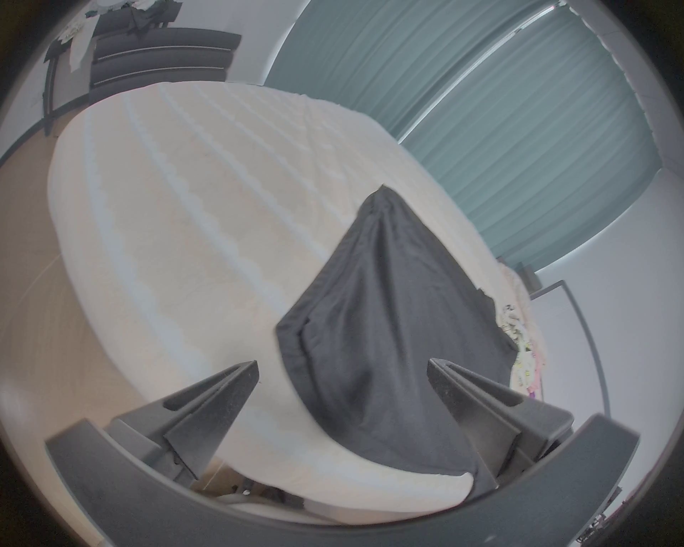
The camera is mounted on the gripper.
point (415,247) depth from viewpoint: 0.326 metres
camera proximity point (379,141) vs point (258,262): point (258,262)
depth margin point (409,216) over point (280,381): 0.253 metres
